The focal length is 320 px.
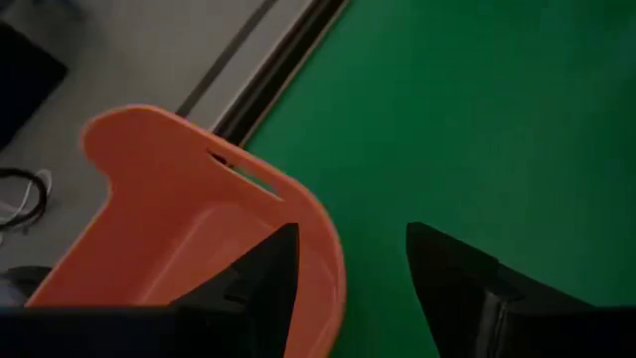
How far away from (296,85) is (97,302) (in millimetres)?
233

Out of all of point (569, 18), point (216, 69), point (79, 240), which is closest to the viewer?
point (79, 240)

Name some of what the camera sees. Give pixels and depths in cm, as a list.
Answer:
- orange bin (200,229): 25.5 cm

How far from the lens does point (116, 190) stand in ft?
0.663

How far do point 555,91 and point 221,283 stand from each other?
0.278 meters

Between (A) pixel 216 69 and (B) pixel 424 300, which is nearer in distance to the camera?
(B) pixel 424 300

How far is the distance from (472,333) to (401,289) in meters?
0.157

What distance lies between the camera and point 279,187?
0.473 ft

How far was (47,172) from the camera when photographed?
1577 millimetres

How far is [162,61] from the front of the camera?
1660 millimetres

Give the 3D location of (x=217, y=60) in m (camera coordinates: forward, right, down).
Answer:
(1.561, -0.502, -0.595)

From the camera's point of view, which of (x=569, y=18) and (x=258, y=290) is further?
(x=569, y=18)

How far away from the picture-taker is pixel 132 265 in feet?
0.758

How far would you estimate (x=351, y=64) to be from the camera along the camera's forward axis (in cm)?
29.6

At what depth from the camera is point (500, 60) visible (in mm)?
260

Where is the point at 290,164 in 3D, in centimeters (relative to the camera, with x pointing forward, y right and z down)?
(27.4, -2.5, -1.5)

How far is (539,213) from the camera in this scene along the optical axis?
0.214m

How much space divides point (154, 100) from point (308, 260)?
1.621 m
